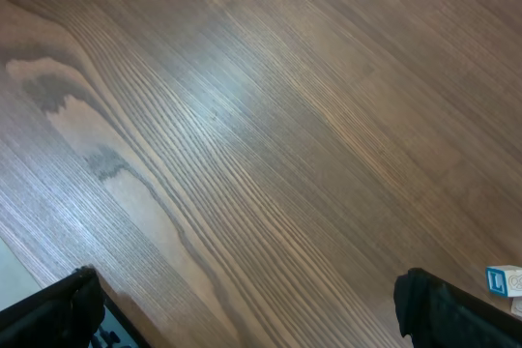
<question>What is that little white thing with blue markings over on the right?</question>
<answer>It looks like a small white cube or block with blue markings, partly cut off by the edge of the photo.</answer>
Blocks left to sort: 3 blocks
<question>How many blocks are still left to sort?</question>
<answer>There are 3 blocks left to sort.</answer>
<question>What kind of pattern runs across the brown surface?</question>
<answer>It has a wood grain pattern with streaky lines running diagonally and some darker, curving bands.</answer>
<question>Along the approach vector, what's the offset from the TCP to the blue-marked cube located at (x=509, y=281) (meters)?</question>
<answer>Looks like 0.197 metres.</answer>
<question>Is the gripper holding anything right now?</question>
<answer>No, the gripper's black fingers are open with nothing held between them.</answer>
